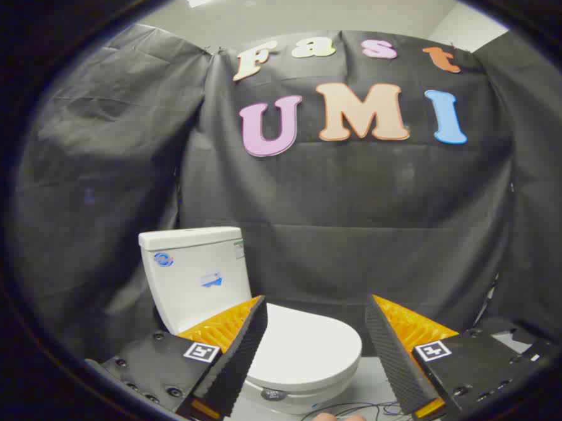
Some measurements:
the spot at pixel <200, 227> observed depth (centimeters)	91.2
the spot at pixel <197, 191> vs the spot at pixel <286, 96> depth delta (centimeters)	16.7
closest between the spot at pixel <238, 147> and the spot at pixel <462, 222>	spot at pixel <462, 222>
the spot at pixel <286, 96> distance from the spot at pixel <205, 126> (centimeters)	43.0
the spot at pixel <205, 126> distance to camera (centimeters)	90.8
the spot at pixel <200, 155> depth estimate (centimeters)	90.8
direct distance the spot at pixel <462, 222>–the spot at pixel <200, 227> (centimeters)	113.7
